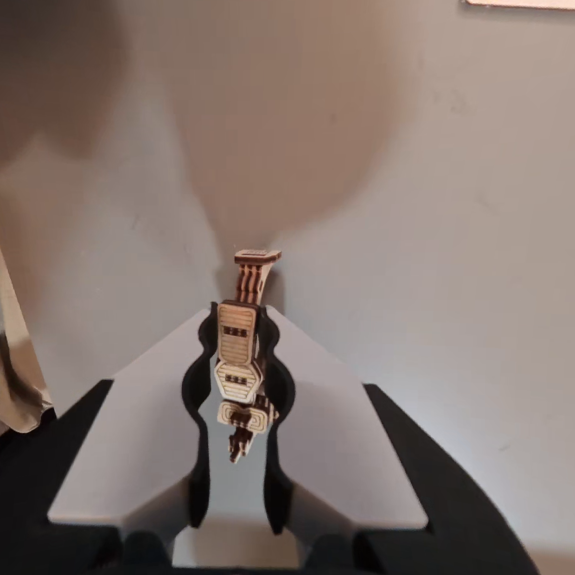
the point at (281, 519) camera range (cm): 7
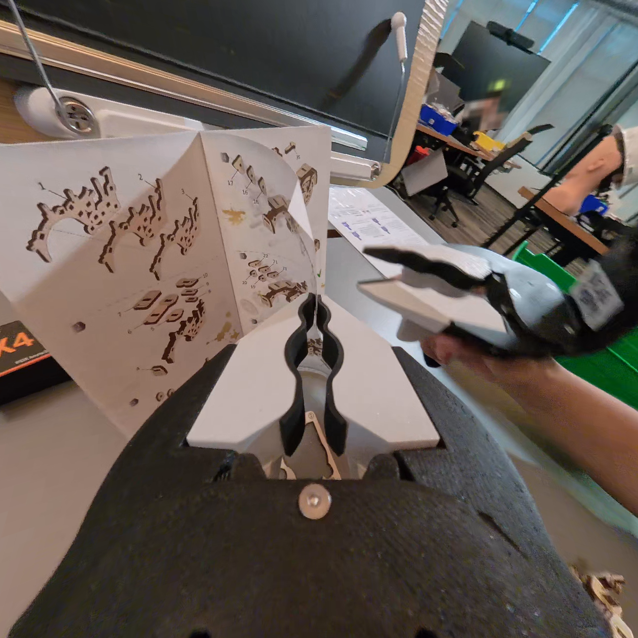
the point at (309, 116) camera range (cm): 18
